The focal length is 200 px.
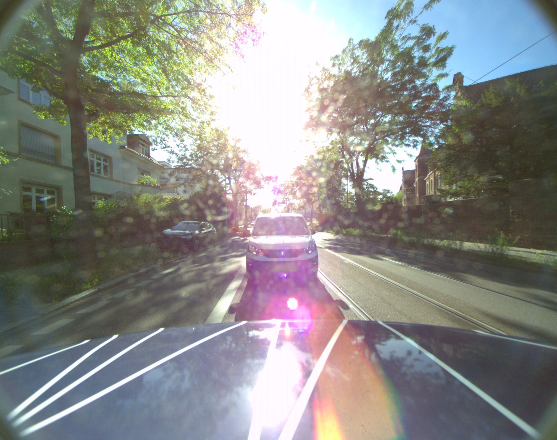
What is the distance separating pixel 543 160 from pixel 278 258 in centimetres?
1721

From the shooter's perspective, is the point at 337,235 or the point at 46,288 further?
the point at 337,235

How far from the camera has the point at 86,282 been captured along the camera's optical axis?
4.95m

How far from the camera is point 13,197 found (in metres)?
10.1

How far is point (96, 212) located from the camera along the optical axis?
12.6 metres

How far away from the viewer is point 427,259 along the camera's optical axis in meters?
7.77

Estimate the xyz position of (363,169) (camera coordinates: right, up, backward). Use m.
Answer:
(6.05, 3.77, -14.13)

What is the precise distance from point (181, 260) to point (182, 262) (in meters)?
0.16

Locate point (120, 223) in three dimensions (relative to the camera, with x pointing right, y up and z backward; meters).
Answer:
(-8.82, -0.10, -10.83)

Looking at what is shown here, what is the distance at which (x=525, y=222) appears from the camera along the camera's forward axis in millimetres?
7862

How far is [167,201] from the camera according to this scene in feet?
71.5

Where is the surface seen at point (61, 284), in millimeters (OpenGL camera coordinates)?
(-5470, -1554, -4913)

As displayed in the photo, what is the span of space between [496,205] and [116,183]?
83.5ft

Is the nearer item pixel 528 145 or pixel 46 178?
pixel 528 145

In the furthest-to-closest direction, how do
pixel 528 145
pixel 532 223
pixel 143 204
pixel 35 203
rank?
pixel 143 204 → pixel 35 203 → pixel 528 145 → pixel 532 223

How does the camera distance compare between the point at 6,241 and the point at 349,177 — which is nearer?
the point at 6,241

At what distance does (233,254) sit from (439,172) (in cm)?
1702

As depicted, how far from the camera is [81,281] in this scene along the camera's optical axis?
4.99m

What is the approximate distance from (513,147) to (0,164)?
26.6 metres

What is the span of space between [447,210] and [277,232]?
11074 mm

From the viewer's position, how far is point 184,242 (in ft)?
31.7

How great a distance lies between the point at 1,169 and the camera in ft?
31.7

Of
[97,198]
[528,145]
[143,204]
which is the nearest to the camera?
[528,145]
